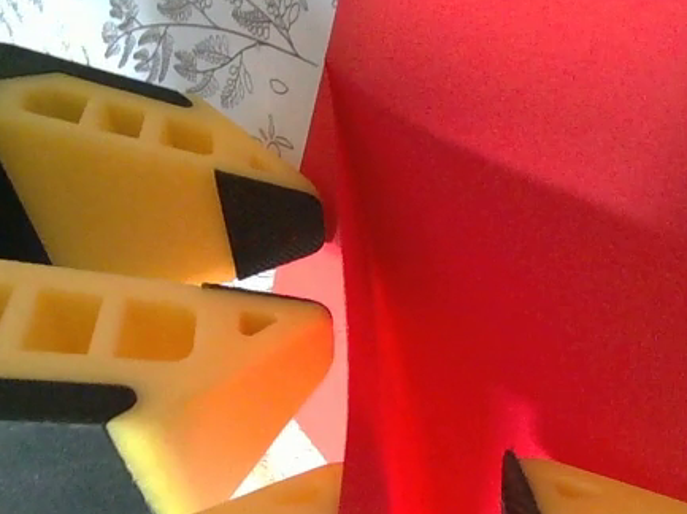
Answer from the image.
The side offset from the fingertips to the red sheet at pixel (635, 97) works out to 1.0 in right.
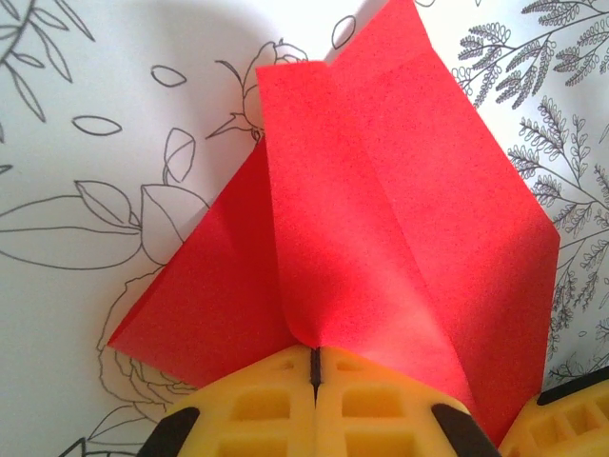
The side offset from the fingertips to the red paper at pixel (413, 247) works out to 1.1 in right.
